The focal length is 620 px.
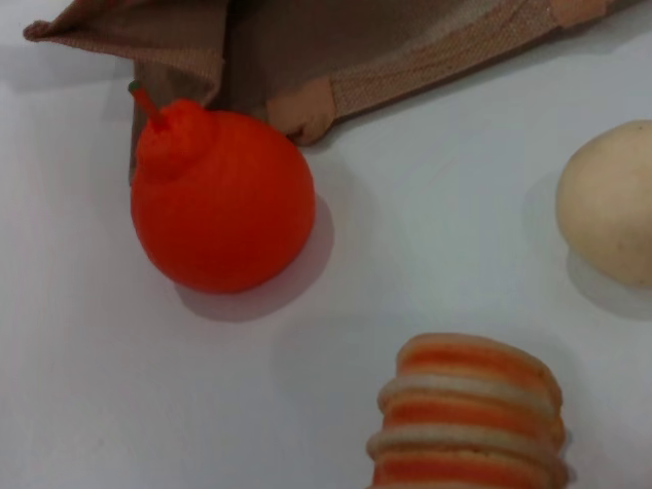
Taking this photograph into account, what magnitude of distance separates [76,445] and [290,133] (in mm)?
180

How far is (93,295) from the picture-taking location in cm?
32.3

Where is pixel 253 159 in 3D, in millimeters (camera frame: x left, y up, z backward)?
(30, 35, -257)

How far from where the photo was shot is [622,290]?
0.825 ft

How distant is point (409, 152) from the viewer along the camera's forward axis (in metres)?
0.31

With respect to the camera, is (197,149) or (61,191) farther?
(61,191)

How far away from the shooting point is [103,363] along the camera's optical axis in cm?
30.3

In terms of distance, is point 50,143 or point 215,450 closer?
point 215,450

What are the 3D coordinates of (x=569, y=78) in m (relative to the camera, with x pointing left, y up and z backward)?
(-0.117, 0.080, -0.300)

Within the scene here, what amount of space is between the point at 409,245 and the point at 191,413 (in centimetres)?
12.4

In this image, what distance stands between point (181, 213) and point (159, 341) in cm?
7.9

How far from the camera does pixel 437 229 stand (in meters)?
0.28

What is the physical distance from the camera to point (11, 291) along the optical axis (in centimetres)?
33.7

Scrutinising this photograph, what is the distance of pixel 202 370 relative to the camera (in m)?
0.29

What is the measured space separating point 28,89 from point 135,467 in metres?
0.26

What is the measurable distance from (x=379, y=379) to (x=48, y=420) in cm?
15.9

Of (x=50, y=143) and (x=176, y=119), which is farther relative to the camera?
(x=50, y=143)

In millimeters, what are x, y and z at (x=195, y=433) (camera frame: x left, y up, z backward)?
(57, -82, -274)

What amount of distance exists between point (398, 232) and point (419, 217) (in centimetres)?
1.2

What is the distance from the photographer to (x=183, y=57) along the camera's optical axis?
0.32 metres

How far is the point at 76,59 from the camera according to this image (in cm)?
40.9
